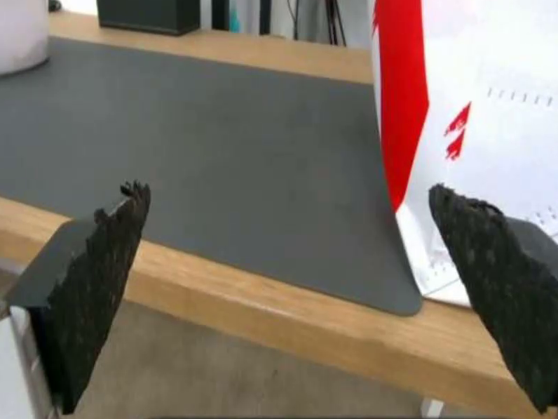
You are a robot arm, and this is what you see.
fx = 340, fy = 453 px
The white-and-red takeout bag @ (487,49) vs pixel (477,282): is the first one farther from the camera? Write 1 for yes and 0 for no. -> 1
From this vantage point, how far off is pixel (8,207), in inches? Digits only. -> 10.3
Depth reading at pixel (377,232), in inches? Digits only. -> 10.2
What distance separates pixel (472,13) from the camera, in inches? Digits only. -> 6.8
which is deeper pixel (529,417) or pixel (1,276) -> pixel (1,276)
